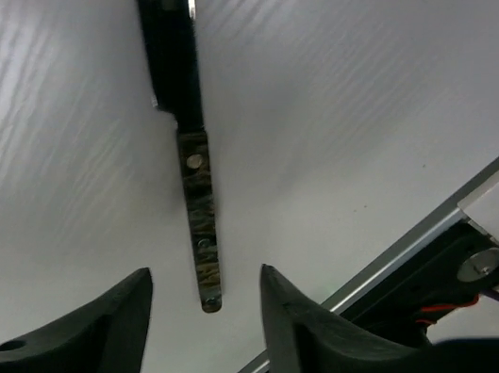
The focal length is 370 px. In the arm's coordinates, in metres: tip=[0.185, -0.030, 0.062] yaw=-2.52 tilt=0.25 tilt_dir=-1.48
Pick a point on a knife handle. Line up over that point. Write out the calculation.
Knife handle: at (201, 217)
Spot straight below the gripper: (198, 227)
Gap right in the picture ≈ 0.002 m
Gap up in the picture ≈ 0.006 m
Picture right, in the arm's axes = (cos(yaw), sin(yaw)) = (cos(-2.52), sin(-2.52)) = (-0.813, -0.582)
Picture up, in the arm's axes = (-sin(yaw), cos(yaw)) = (0.582, -0.813)
Move = gap right * picture right + gap up * picture up = 0.002 * (-0.813, -0.582) + 0.006 * (0.582, -0.813) = (0.002, -0.006) m
Target = tip + move = (0.185, -0.030) + (0.002, -0.006) = (0.187, -0.036) m
Distance to move = sqrt(0.002^2 + (-0.006)^2) = 0.006 m
Already lined up (within 0.02 m)? 0.006 < 0.02, so yes
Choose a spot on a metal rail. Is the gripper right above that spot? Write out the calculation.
Metal rail: at (443, 226)
Spot straight below the gripper: (198, 227)
Gap right in the picture ≈ 0.149 m
Gap up in the picture ≈ -0.031 m
Picture right, in the arm's axes = (cos(yaw), sin(yaw)) = (cos(-2.52), sin(-2.52)) = (-0.813, -0.582)
Picture up, in the arm's axes = (-sin(yaw), cos(yaw)) = (0.582, -0.813)
Move = gap right * picture right + gap up * picture up = 0.149 * (-0.813, -0.582) + (-0.031) * (0.582, -0.813) = (-0.139, -0.062) m
Target = tip + move = (0.185, -0.030) + (-0.139, -0.062) = (0.046, -0.092) m
Distance to move = sqrt((-0.139)^2 + (-0.062)^2) = 0.152 m
Lined up (within 0.02 m)? 0.152 >= 0.02, so no
